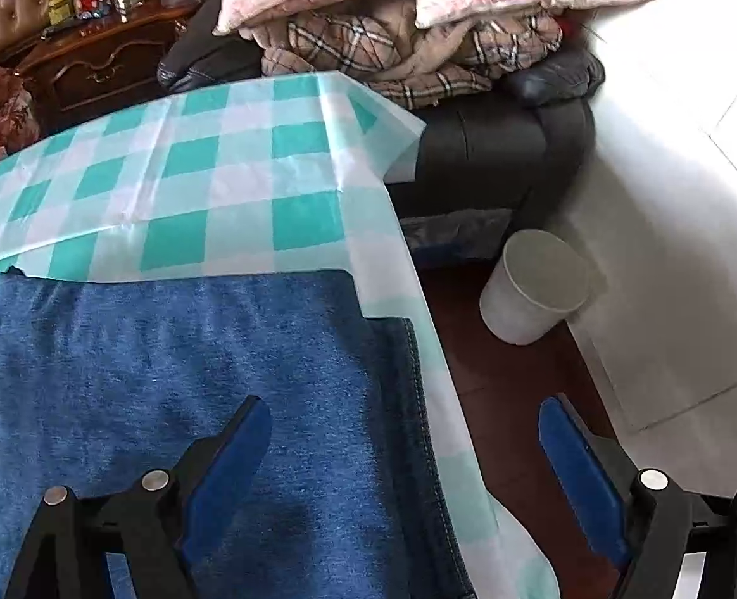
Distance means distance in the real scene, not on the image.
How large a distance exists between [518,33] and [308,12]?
1.214 ft

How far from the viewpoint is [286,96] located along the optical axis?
0.406m

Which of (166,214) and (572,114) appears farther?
(572,114)

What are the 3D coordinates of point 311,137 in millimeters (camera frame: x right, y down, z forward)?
(-59, -159, 362)

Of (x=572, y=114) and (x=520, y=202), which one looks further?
(x=520, y=202)

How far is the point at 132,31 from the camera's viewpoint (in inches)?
27.14

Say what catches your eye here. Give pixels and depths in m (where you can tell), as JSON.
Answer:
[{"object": "wastebasket", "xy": [534, 293]}, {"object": "black leather armchair", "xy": [506, 145], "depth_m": 0.677}]

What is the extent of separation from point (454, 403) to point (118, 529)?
0.212 metres

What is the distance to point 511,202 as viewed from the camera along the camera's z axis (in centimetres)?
81.3

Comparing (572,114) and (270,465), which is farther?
(572,114)

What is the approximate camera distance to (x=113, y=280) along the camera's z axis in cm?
26.6

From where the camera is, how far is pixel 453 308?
1.029 m

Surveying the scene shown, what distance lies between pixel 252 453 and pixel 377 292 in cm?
18.4

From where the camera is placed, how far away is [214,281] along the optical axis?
0.200 metres

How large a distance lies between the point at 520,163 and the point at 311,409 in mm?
694

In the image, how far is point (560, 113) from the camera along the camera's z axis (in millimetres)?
677

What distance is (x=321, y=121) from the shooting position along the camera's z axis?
37.8 centimetres

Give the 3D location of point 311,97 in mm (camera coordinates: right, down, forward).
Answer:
(-70, -232, 405)
